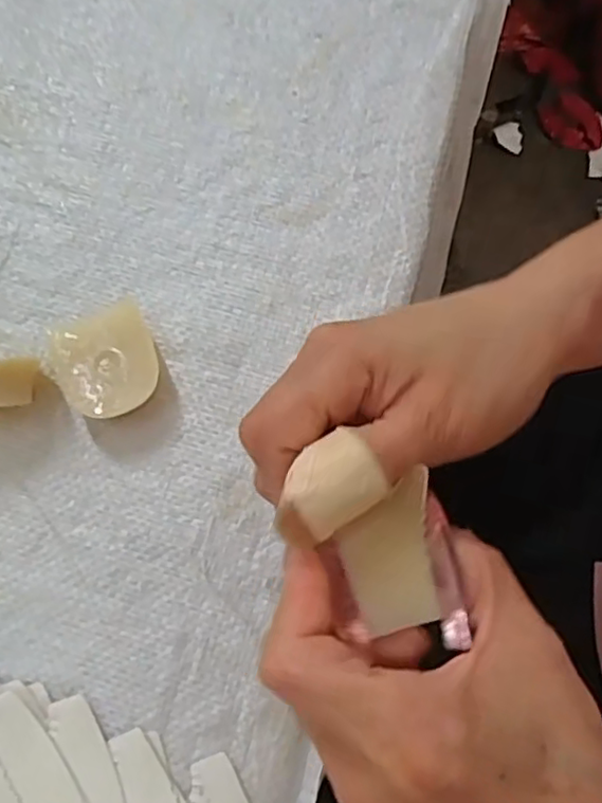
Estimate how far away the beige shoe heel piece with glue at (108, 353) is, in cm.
27.3
